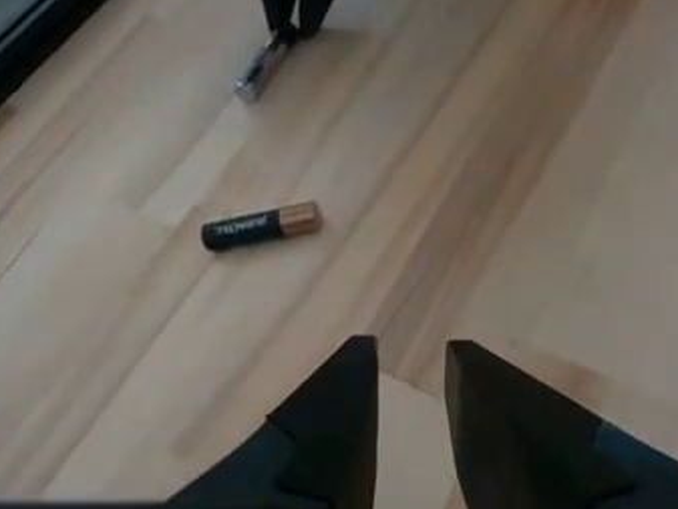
1. If you stretched a string from the spot at pixel 457,387 straight to the spot at pixel 198,25, how long would it be? Roughly is fine. Don't use digits.
Two hundred eighty-two millimetres.
2. distance from camera to the spot at pixel 198,25? Roughly is fine. Don't use digits.
Three hundred twenty-eight millimetres.
3. Which is at a greater distance from the camera, the spot at pixel 664,13 or the spot at pixel 457,387?
The spot at pixel 664,13.
4. Which one is closer to the lens, the spot at pixel 606,45 or the spot at pixel 59,65, in this image?
The spot at pixel 606,45.
